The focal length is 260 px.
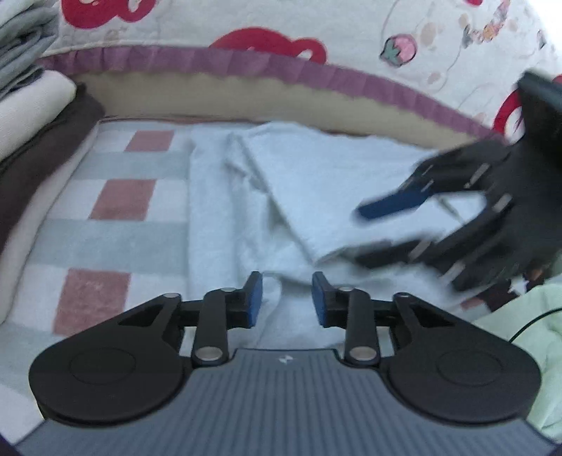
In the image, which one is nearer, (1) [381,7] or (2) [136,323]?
(2) [136,323]

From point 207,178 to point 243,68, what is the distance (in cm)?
21.9

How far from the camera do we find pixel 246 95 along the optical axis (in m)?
0.419

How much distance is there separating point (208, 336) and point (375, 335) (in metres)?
0.049

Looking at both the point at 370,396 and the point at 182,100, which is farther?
the point at 182,100

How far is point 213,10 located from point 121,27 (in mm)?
159

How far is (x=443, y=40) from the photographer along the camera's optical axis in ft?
1.183

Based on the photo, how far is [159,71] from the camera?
351 mm

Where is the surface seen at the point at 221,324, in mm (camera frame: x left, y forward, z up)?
(20, 75, -32)

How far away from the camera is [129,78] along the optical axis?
343 mm

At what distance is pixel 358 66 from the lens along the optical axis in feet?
1.343

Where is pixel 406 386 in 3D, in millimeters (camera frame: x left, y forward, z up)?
(-28, 46, -38)

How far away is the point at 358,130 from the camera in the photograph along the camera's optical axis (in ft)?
1.648

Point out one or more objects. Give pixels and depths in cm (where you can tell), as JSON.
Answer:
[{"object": "purple frill", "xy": [245, 66], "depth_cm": 38.1}, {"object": "pale grey garment", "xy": [326, 196]}]

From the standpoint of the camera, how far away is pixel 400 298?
9.2 cm

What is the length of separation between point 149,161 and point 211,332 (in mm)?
320

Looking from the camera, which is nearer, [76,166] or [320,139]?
[76,166]

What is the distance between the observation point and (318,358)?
0.060 m
